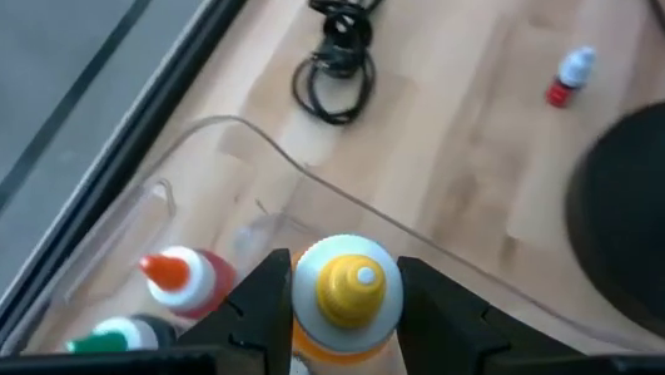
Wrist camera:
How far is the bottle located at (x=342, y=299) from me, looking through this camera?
8.4 cm.
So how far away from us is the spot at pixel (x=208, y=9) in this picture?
36.1 cm.
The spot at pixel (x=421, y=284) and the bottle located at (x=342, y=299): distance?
1.8 cm.
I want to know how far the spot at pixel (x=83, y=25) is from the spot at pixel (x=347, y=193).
180.9 cm.
